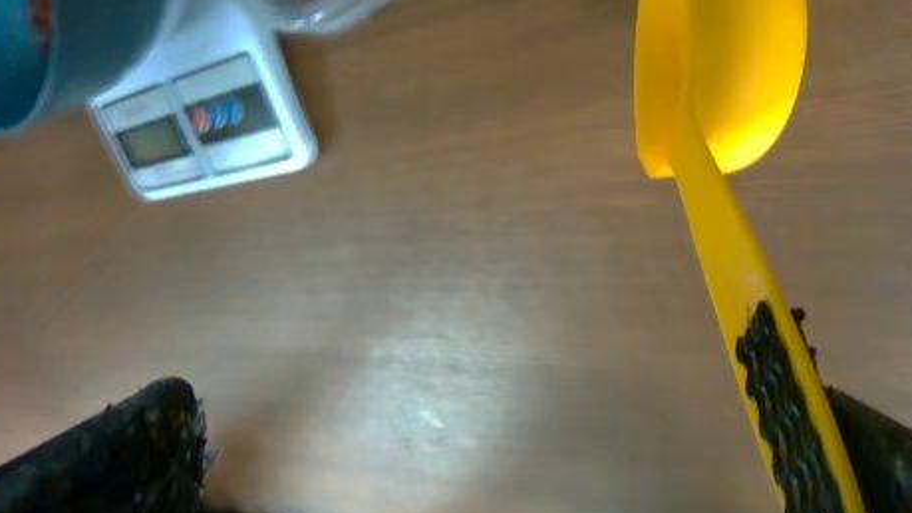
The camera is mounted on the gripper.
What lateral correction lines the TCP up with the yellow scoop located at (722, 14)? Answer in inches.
right 2
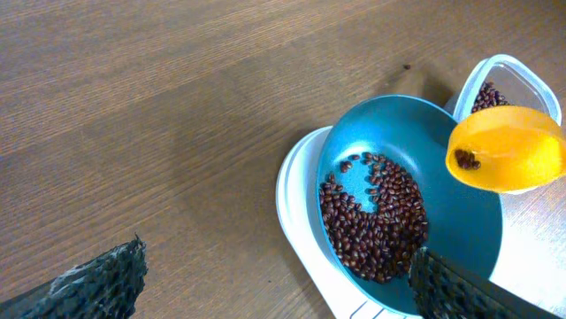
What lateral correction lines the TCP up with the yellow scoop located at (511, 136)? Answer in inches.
right 6
